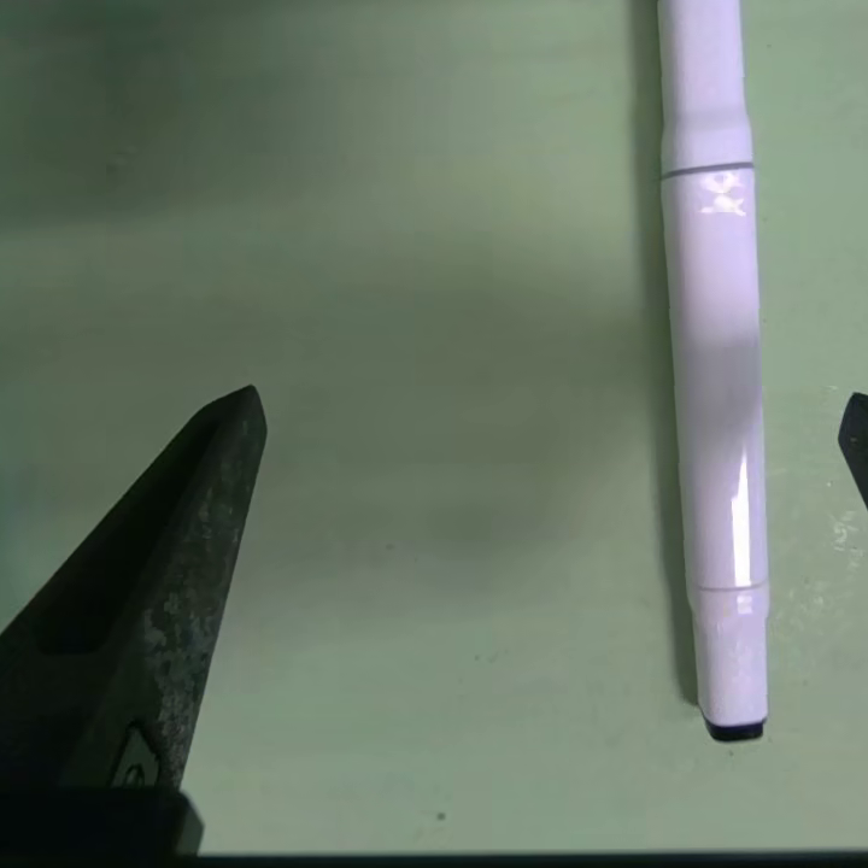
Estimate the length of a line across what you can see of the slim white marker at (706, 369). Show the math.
Physical span ≈ 1.7 cm
Edges: (674, 372), (761, 366)
Apparent span = √((761 − 674)² + (372 − 366)²) = 87 px
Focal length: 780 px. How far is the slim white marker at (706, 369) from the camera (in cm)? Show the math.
Depth = focal length × physical span / apparent span = 780 × 1.7 / 87 = 15.2 cm
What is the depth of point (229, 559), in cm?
10.6
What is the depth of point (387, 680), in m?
0.18
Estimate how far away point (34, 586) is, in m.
0.17
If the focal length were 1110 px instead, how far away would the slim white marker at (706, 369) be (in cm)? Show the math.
Depth = focal length × physical span / apparent span = 1110 × 1.7 / 87 = 21.7 cm
